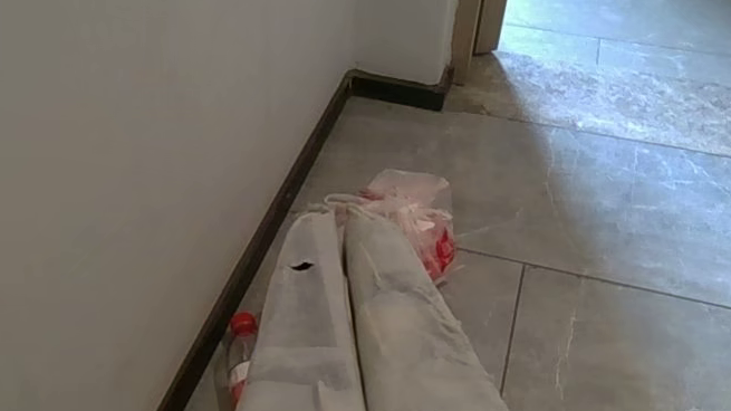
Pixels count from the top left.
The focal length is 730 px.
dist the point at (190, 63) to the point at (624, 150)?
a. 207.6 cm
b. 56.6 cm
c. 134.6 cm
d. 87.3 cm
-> d.
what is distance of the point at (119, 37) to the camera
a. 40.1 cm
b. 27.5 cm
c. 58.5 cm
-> c.
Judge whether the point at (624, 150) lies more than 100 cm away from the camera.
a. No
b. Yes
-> b.
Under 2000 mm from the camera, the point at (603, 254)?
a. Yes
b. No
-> a.
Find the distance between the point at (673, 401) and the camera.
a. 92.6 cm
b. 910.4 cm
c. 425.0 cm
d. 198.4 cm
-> a.
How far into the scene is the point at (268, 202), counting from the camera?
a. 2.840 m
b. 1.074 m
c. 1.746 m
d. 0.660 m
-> b.
